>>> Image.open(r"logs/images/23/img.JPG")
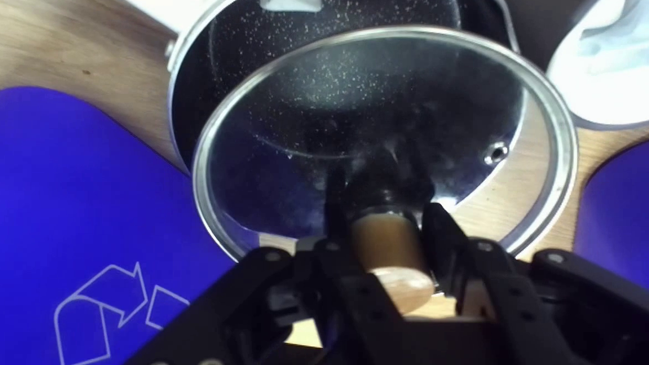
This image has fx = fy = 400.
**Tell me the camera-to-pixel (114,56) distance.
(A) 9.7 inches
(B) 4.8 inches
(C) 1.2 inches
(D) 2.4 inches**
A

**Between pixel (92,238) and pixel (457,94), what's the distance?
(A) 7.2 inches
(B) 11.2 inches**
A

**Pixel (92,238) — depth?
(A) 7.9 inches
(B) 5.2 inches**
A

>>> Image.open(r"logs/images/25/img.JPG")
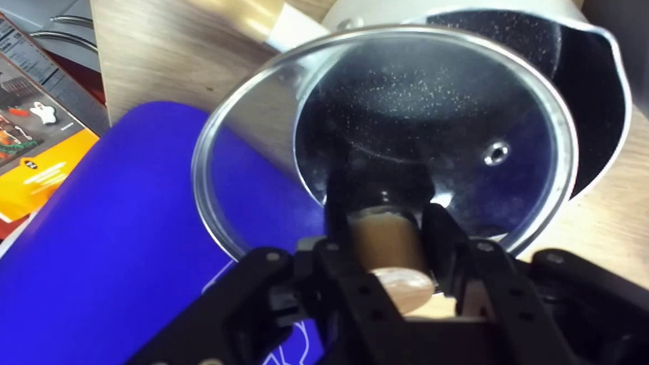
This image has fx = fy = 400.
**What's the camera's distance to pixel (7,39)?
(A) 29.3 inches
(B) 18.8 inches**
B

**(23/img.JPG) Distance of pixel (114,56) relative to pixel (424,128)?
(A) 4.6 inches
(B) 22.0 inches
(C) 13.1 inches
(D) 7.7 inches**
D

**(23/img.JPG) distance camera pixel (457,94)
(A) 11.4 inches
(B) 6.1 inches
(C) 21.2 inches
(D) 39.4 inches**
B

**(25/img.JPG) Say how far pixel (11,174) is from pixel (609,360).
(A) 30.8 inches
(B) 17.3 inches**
A

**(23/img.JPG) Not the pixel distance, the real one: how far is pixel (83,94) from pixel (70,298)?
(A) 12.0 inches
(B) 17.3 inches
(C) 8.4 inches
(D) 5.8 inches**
D

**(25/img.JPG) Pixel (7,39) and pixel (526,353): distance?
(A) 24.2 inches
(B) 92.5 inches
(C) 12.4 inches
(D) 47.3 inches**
A

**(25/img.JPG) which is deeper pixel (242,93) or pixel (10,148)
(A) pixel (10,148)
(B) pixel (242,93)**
A

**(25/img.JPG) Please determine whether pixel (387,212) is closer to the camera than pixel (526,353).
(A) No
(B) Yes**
A

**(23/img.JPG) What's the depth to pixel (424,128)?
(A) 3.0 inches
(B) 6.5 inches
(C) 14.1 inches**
B

